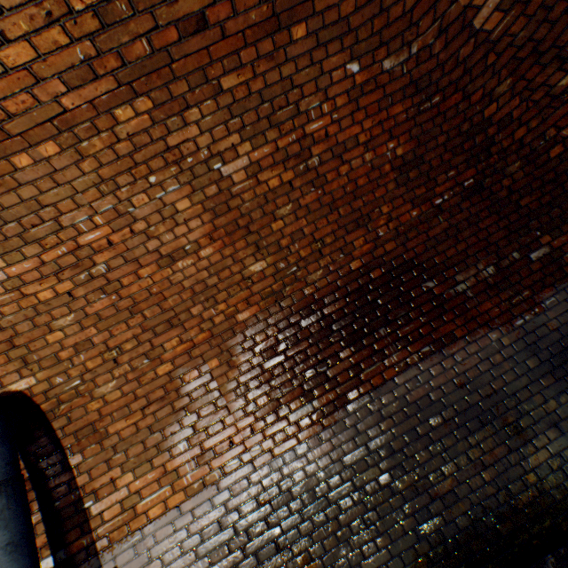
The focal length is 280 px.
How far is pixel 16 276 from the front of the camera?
2.27 m

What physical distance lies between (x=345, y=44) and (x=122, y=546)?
4.56 meters

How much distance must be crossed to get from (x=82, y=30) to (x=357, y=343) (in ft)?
9.73

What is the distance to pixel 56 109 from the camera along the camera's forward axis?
1648 millimetres

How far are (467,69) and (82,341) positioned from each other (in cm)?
437

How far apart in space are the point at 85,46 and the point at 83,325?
212cm

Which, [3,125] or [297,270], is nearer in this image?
[3,125]

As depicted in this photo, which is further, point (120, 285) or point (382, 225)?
point (382, 225)

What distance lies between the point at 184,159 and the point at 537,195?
369 cm

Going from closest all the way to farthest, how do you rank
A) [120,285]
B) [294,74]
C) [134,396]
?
1. [294,74]
2. [120,285]
3. [134,396]

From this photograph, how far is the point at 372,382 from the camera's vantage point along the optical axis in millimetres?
2805

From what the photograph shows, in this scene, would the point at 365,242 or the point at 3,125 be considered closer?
the point at 3,125

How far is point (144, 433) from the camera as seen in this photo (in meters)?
2.75

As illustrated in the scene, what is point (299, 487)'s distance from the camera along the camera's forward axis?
2.61 metres

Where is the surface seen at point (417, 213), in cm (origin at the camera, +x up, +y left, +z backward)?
(75, -143, -304)

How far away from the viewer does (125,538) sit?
250 cm

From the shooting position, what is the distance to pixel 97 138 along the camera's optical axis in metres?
1.95

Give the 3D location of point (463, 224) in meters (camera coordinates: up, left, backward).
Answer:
(0.65, -1.96, -3.09)

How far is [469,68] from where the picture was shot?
104 inches

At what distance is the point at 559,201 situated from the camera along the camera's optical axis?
3109mm

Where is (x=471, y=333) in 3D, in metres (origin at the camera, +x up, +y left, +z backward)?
(-0.50, -1.90, -2.87)

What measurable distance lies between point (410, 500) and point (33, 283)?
3.72 meters

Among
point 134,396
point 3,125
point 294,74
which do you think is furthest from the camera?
point 134,396
